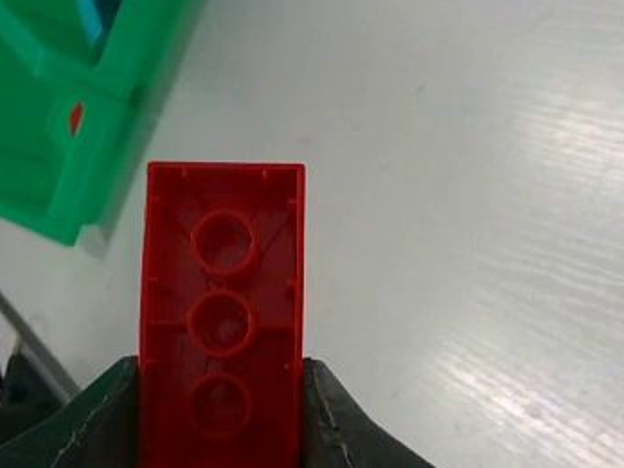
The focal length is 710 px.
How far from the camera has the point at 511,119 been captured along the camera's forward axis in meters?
0.308

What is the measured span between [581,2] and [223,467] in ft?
0.801

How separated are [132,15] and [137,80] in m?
0.045

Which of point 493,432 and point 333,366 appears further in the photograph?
point 333,366

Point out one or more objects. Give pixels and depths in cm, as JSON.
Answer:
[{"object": "red lego", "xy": [223, 332], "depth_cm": 13.8}, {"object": "tray", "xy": [106, 27], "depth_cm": 52.0}]

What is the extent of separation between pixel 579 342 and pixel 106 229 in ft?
1.244

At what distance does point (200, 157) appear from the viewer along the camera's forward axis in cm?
46.6

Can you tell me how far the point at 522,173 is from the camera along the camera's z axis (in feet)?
0.986

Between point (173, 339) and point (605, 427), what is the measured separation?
0.618ft

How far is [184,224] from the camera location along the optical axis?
143mm

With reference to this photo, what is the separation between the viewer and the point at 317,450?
10.1 cm

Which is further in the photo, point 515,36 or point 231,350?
point 515,36

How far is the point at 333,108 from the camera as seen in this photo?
38.4 centimetres

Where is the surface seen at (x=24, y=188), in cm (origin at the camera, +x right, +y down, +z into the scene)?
(-23.5, -3.8, 56.0)

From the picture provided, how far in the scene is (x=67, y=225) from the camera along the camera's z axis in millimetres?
520

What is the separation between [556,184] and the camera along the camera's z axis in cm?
28.9

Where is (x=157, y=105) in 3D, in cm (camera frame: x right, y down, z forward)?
(-11.3, -9.3, 51.3)
